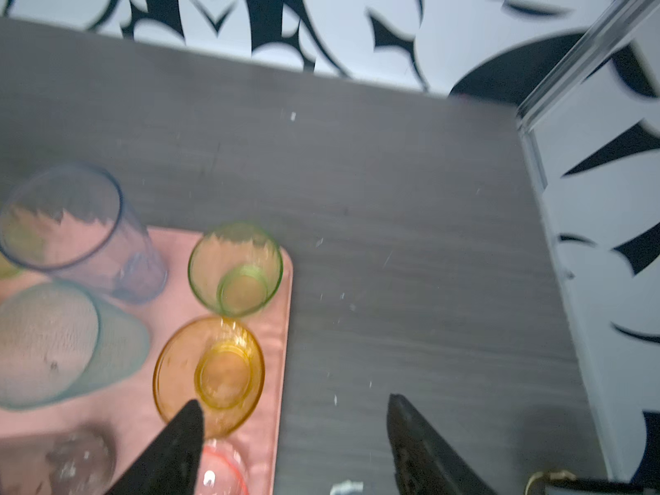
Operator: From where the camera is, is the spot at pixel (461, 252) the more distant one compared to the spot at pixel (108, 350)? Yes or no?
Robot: yes
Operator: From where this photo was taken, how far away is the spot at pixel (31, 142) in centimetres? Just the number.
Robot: 33.8
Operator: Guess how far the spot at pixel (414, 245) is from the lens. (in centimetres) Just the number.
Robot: 39.5
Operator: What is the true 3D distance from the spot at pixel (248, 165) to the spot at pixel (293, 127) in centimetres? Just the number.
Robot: 10.1
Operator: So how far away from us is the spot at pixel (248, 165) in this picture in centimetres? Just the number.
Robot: 39.2
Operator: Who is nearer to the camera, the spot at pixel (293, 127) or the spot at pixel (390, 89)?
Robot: spot at pixel (293, 127)
